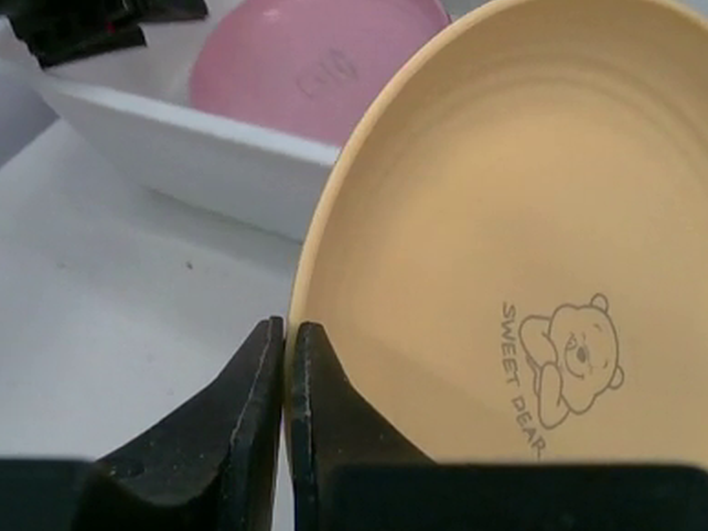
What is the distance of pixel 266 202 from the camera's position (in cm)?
44.8

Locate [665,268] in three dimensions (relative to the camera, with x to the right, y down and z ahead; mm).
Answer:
(85, 1, 201)

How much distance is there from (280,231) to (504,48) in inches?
13.53

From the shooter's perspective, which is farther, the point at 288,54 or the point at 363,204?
the point at 288,54

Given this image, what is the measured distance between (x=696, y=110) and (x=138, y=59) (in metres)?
0.50

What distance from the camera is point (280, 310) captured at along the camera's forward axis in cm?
51.4

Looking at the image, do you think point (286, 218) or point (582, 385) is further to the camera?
point (286, 218)

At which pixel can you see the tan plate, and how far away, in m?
(595, 268), 0.191 m

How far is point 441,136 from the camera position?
0.17 meters

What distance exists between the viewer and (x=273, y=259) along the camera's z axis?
53.8 cm

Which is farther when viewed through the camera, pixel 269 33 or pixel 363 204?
pixel 269 33

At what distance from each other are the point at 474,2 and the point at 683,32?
39.8 centimetres

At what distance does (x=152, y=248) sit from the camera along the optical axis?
0.57m

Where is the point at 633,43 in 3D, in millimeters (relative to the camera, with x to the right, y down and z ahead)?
(70, -56, 182)

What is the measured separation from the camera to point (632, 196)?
197 millimetres

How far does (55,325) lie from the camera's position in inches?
21.86

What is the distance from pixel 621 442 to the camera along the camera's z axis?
191 mm

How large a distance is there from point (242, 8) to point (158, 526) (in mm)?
571
